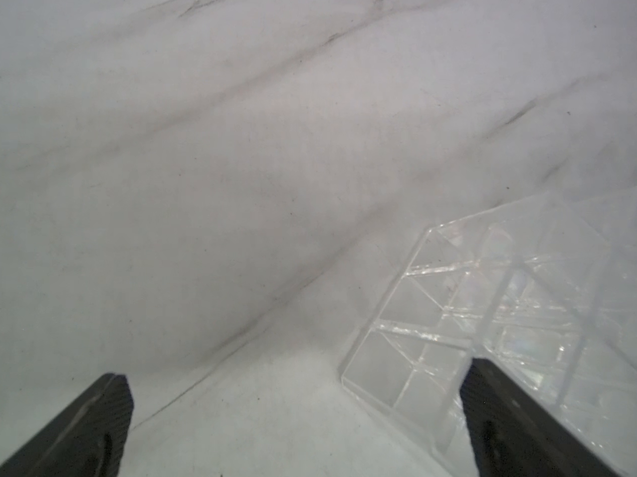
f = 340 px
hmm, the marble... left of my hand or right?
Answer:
Left
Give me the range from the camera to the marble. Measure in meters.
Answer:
0.151 meters
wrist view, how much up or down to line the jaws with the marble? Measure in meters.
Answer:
Up 0.048 meters
